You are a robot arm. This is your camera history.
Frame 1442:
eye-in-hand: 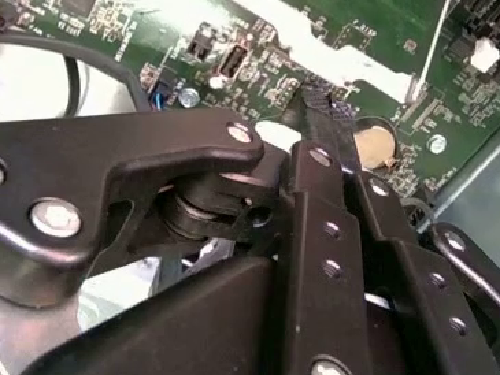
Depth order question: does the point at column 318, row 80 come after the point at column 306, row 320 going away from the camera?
yes
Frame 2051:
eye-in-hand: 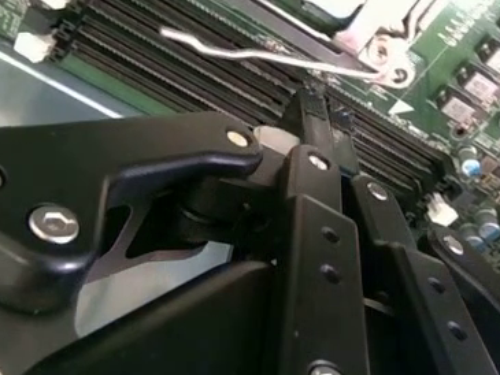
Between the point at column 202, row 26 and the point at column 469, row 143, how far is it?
0.102 m
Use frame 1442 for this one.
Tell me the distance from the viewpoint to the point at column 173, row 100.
0.214 m
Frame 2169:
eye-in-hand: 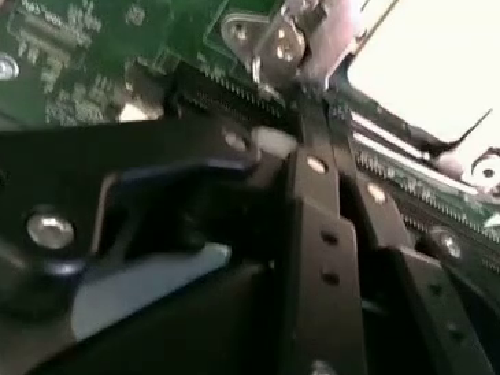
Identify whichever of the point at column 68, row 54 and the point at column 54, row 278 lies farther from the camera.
the point at column 68, row 54
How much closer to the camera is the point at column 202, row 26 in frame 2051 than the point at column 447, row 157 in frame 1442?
0.047 m
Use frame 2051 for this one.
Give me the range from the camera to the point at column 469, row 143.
0.192 m
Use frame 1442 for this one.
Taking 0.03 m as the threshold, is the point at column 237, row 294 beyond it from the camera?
yes
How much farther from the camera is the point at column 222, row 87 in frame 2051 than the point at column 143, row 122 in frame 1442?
0.084 m
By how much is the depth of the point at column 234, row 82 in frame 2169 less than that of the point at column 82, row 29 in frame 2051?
0.023 m
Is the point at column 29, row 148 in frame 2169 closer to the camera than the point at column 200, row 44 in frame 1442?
yes
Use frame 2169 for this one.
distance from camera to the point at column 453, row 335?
0.081 m
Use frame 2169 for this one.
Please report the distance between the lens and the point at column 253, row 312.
0.079 m
